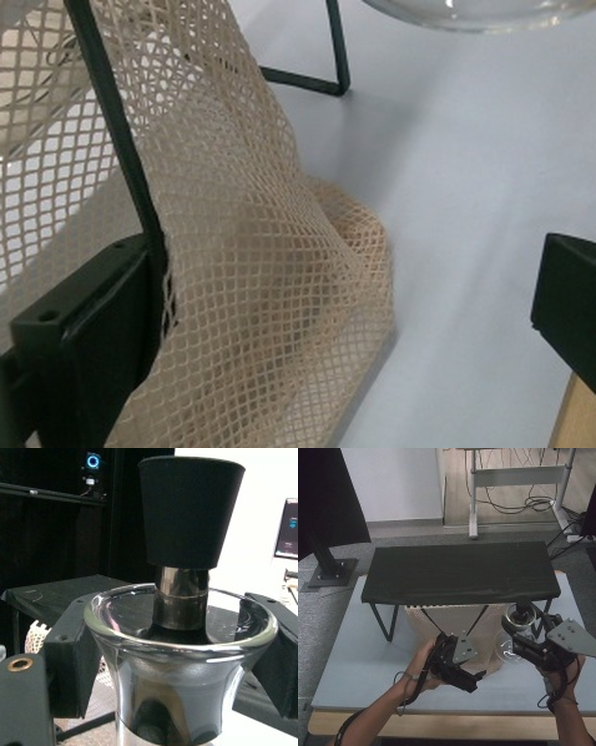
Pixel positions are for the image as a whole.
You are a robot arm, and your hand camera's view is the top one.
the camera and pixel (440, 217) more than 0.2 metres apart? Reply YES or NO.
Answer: YES
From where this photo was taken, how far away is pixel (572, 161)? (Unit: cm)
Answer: 25.6
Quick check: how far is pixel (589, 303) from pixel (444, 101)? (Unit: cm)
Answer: 26.8
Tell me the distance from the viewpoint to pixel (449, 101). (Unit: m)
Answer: 0.310
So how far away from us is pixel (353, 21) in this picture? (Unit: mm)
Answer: 398
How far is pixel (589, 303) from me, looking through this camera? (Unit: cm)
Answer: 7.5
